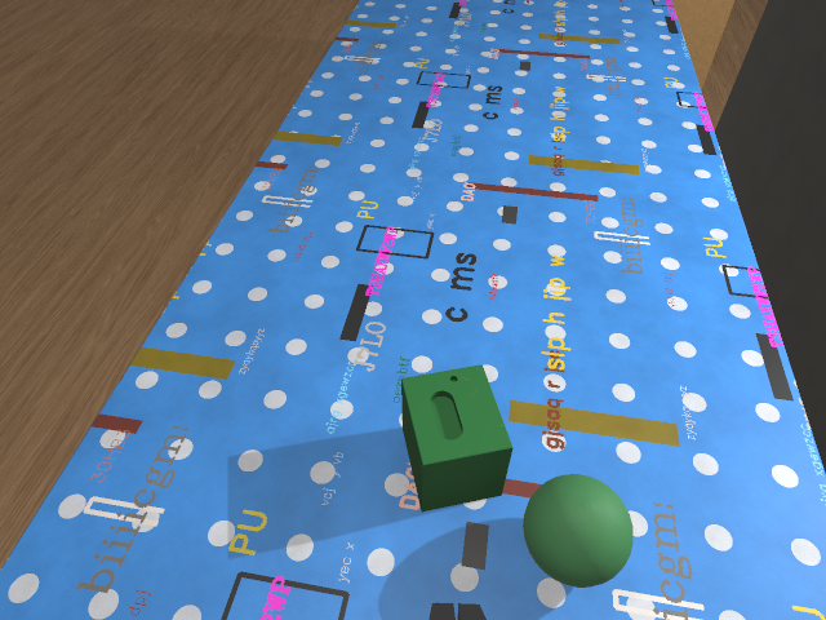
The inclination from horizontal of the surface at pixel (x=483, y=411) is 0 deg.
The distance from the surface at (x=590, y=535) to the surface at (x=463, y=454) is 84 millimetres.
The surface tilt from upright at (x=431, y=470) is 0 deg.
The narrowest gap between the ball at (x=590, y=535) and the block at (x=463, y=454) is 22 millimetres.
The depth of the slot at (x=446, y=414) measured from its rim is 6 millimetres.
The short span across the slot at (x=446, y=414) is 16 millimetres.
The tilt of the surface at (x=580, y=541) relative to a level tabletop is 37 deg.
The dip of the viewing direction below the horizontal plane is 47 deg.
